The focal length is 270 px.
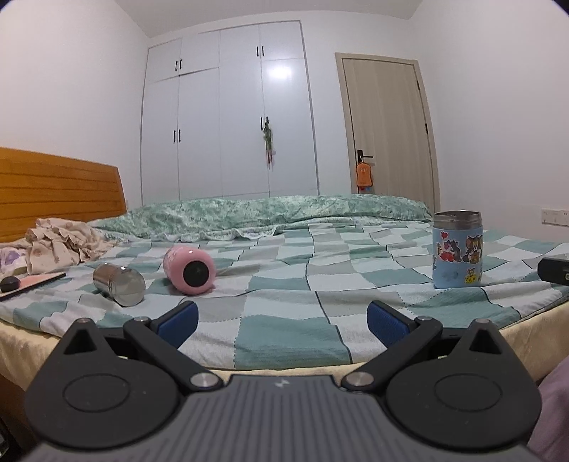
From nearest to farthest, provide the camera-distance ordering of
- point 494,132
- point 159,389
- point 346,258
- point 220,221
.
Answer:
1. point 159,389
2. point 346,258
3. point 220,221
4. point 494,132

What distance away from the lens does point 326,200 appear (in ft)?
3.963

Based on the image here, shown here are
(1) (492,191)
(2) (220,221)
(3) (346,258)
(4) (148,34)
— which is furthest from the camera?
(4) (148,34)

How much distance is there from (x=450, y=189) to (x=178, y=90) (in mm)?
2804

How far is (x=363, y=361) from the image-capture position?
200 millimetres

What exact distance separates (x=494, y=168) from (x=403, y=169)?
92.7 cm

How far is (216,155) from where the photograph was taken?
7.543 feet

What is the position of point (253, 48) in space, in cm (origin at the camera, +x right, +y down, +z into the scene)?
(-31.0, -187.8, 215.8)

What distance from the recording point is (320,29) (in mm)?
2112

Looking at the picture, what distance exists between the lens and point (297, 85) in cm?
220.2

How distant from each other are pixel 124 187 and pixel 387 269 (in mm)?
2337

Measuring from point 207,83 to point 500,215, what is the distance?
2.791 metres

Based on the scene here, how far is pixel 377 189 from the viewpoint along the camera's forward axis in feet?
7.524

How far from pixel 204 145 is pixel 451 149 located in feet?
7.501

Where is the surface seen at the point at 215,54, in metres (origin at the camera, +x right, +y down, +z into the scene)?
(-0.702, -1.857, 2.170)

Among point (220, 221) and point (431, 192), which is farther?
point (431, 192)

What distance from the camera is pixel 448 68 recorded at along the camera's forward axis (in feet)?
5.545

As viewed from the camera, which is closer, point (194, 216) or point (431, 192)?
point (194, 216)

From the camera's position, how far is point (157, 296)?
0.389m

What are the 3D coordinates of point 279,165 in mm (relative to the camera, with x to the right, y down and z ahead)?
(-45, -635, 2294)

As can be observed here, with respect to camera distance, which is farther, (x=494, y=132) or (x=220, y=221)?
(x=494, y=132)

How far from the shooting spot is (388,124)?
2.222m

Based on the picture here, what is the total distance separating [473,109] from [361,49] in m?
1.289
